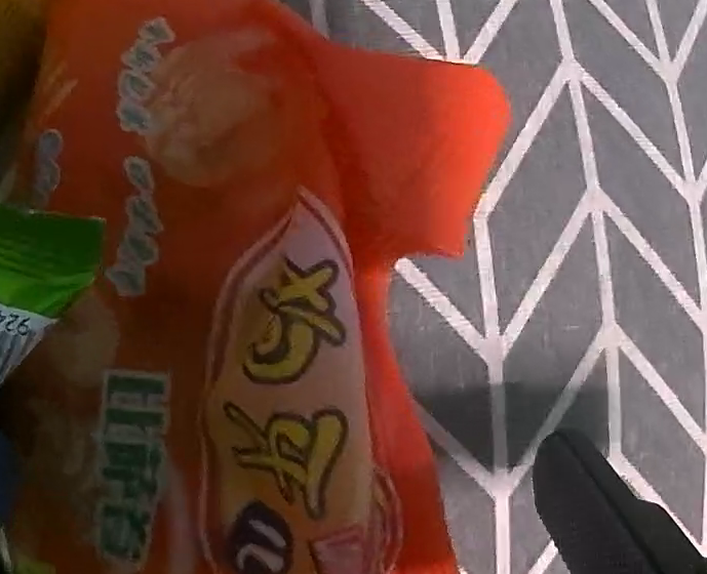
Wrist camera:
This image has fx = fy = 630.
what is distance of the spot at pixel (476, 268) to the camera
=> Roughly 114 mm.
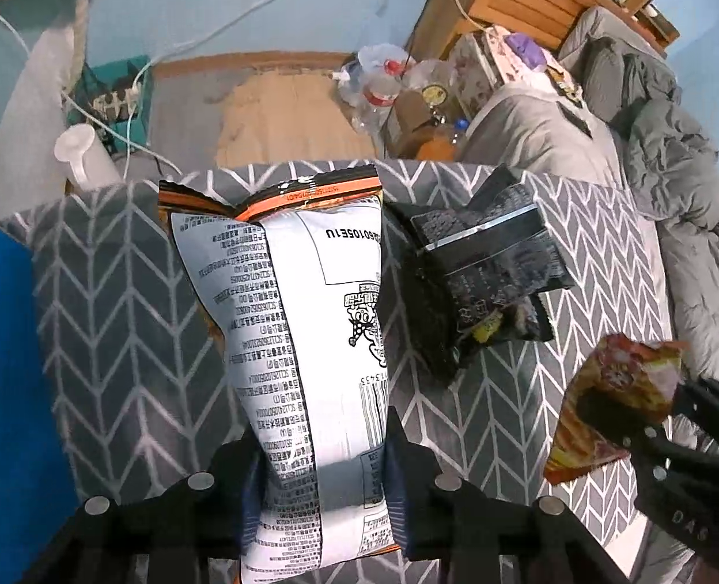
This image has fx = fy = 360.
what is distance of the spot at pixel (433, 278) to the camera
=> Roughly 174 mm.
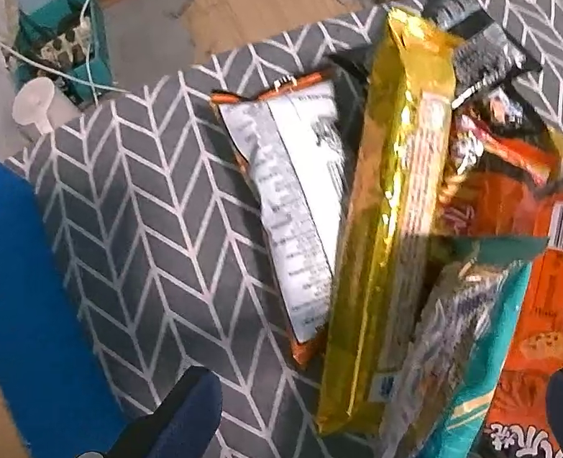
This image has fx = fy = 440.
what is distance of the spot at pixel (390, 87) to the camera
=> Roughly 197 mm.
